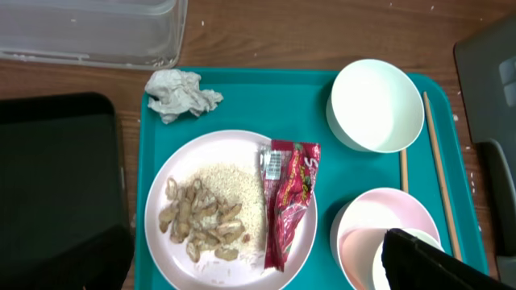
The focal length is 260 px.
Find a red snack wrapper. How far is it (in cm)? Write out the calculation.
Location: (289, 201)
Edge pixels: (280, 271), (292, 141)
Size in pixels = √((292 - 280)² + (271 - 141)²) = 131 px
Actual size ≈ 13.9 cm
Distance = focal length × actual size / size in pixels = 260 × 13.9 / 131 = 27.6 cm
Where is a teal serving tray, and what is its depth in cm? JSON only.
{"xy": [258, 105], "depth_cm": 33.6}
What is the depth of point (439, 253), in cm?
7.2
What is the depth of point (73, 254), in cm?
6.8
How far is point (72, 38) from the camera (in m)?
0.28
